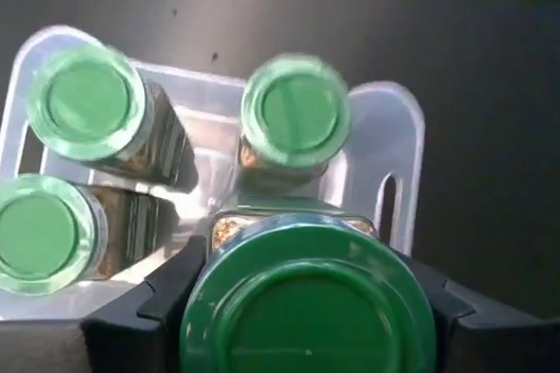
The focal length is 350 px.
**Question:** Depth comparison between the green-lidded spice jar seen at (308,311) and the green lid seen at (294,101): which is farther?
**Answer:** green lid

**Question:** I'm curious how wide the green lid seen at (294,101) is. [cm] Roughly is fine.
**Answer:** 4

